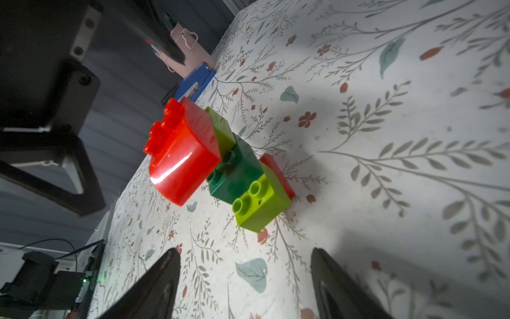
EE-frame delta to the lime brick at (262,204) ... 0.3 in to the right; 0.7 in up; 0.8 in forward
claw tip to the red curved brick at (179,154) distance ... 2.4 in
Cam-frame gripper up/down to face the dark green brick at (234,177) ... Up
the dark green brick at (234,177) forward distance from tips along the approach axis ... 1.3 in
